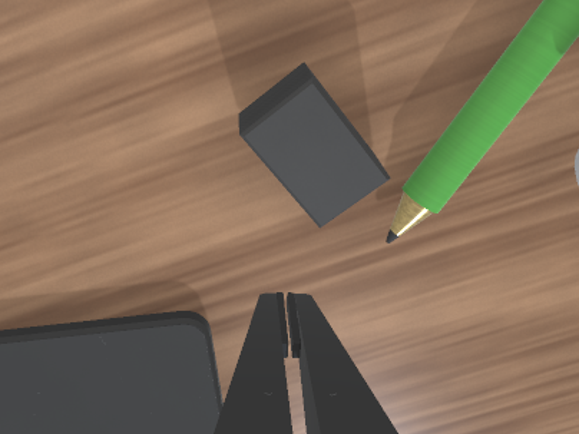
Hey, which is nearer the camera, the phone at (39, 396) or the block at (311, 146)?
The block.
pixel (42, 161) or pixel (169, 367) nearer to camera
Pixel (42, 161).
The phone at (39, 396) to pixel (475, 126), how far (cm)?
Roughly 20.2cm.
